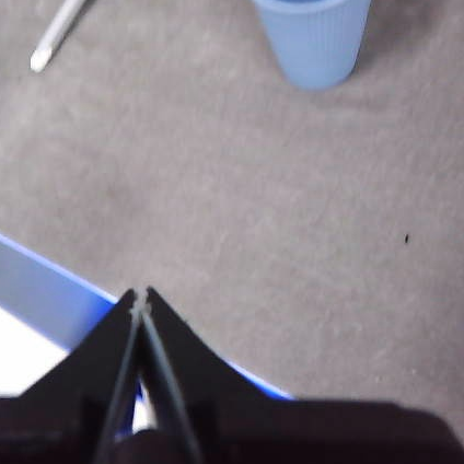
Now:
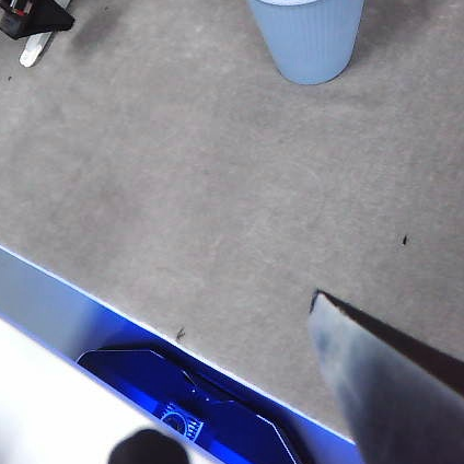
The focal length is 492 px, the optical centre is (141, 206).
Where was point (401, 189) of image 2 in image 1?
[402, 190]
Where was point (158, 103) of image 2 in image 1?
[166, 105]
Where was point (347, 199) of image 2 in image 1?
[350, 199]
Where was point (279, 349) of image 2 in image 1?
[283, 343]
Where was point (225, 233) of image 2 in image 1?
[231, 230]
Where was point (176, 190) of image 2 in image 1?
[183, 189]
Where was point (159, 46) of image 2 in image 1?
[168, 51]
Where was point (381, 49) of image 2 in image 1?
[383, 58]
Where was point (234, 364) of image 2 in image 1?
[238, 358]
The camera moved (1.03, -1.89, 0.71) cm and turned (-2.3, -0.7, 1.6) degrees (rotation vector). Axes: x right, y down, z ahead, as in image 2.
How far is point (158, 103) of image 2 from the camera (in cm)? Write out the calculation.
Same point in image 1: (166, 105)
Lens distortion: small
Without the rotation = (166, 105) rotated by (2.3, 0.7, -1.6) degrees = (169, 83)
Shift in y = 83 - 103 = -20 px
Pixels from centre = 83 - 206 = -123 px
Depth = (focal length · move down - pixels from centre · move ahead) / shift = (492 · (-1.89) - (-123) · 0.71) / (-20) = (-929.88 - (-87.33)) / (-20) = -842.55 / (-20) = 42.1 cm
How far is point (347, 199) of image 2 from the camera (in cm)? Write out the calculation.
Same point in image 1: (350, 199)
Lens distortion: small
Without the rotation = (350, 199) rotated by (2.3, 0.7, -1.6) degrees = (357, 173)
Shift in y = 173 - 199 = -26 px
Pixels from centre = 173 - 206 = -33 px
Depth = (focal length · move down - pixels from centre · move ahead) / shift = (492 · (-1.89) - (-33) · 0.71) / (-26) = (-929.88 - (-23.43)) / (-26) = -906.45 / (-26) = 34.9 cm
